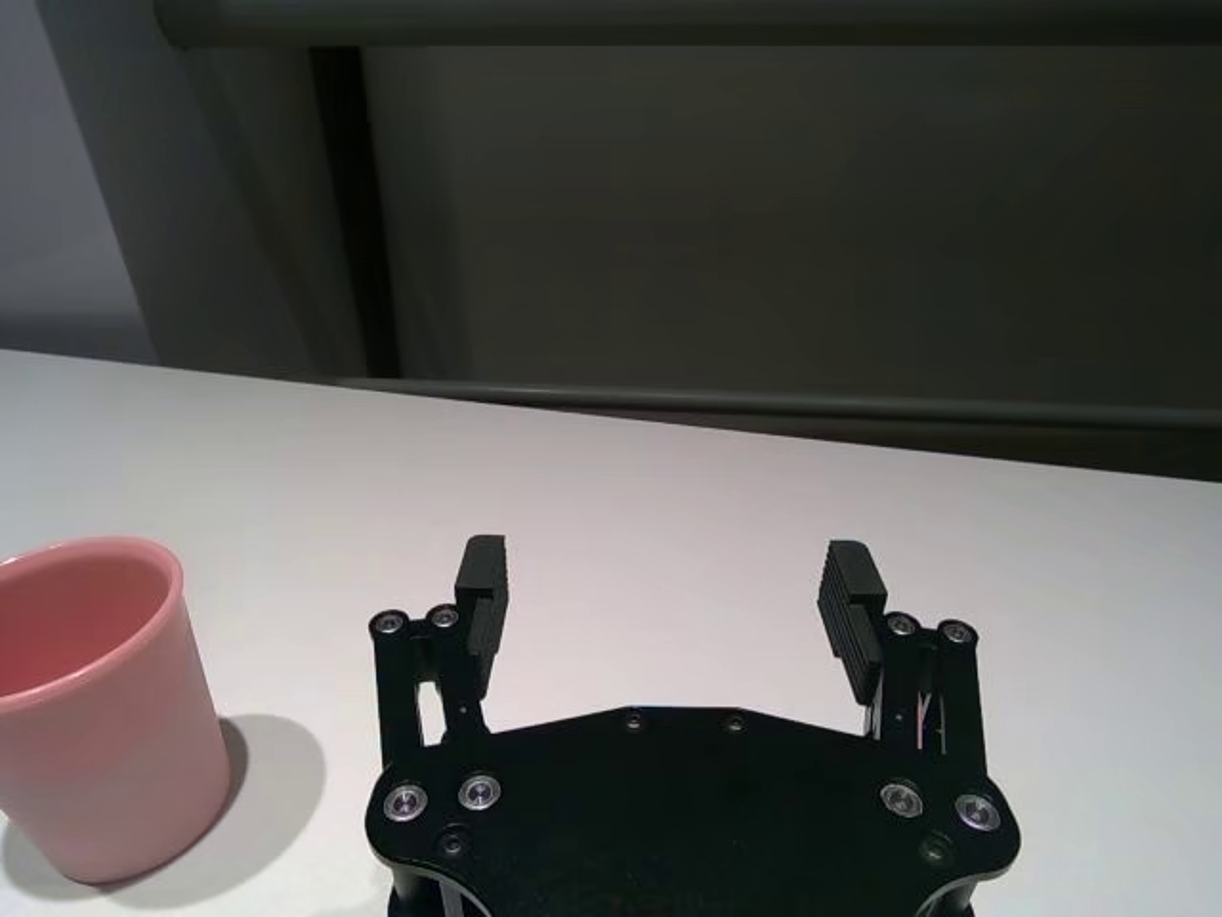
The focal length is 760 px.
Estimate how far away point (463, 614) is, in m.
0.15
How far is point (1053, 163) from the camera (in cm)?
80.5
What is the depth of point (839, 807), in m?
0.10
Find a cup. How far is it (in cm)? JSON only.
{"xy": [111, 746], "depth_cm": 19.7}
